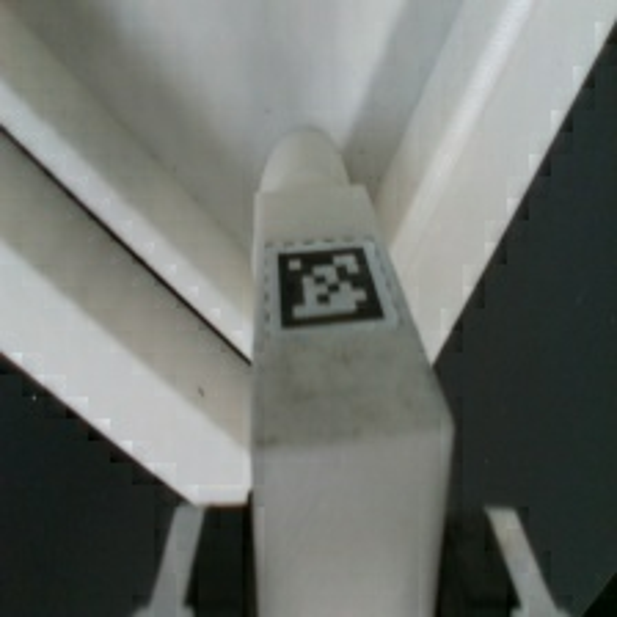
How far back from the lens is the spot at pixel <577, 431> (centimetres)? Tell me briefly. About 19 centimeters from the camera.
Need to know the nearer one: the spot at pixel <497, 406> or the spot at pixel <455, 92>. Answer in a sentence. The spot at pixel <455, 92> sits closer.
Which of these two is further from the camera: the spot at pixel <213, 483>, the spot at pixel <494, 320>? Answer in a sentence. The spot at pixel <494, 320> lies farther out.
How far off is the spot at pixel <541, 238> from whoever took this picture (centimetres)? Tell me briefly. Roughly 17 centimeters.
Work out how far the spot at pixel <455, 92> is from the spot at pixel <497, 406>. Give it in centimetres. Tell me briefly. About 9 centimeters apart.
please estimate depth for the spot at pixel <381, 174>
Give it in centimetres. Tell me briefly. 15 centimeters, roughly.
